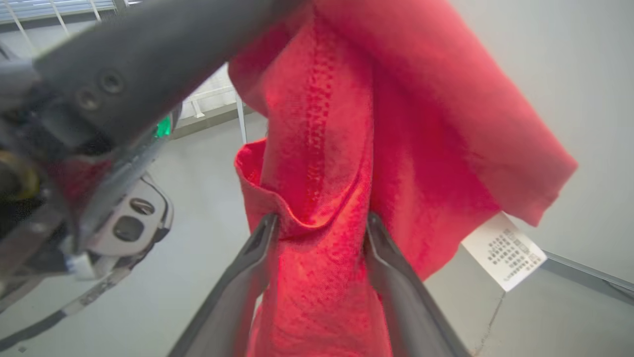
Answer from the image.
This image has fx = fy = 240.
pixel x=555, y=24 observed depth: 0.422 meters
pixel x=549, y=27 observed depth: 0.431 meters
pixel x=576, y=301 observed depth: 0.609 meters
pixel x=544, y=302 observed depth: 0.621 meters
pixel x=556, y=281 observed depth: 0.665 meters
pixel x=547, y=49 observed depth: 0.448 meters
